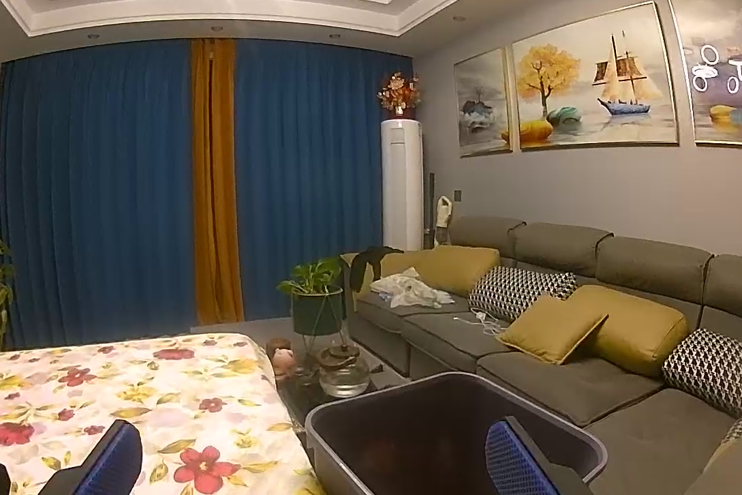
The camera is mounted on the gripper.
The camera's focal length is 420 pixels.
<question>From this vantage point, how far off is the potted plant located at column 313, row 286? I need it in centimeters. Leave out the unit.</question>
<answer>156.7</answer>
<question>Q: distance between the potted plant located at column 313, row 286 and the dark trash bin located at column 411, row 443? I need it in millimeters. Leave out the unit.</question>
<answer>1129</answer>
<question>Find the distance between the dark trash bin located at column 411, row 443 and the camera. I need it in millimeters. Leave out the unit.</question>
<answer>470</answer>
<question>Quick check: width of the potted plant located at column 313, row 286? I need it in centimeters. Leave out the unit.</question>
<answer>18.5</answer>
